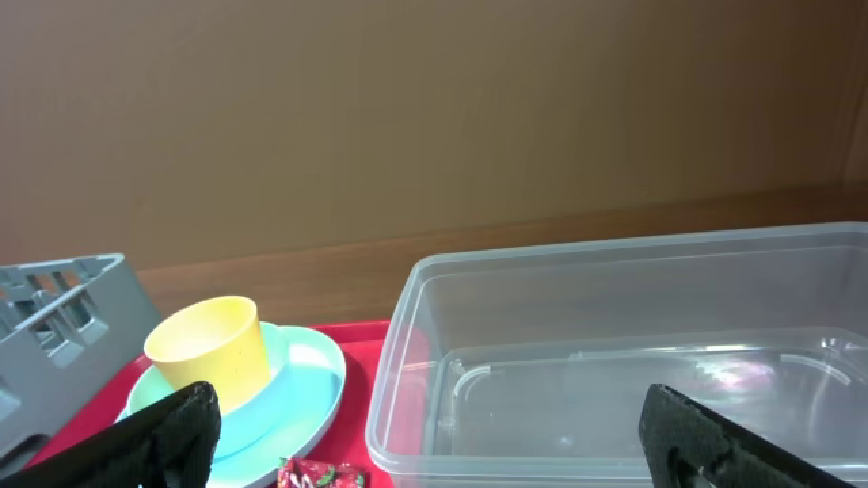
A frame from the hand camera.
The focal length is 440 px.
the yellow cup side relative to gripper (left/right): Left.
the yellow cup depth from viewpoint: 12.4 inches.
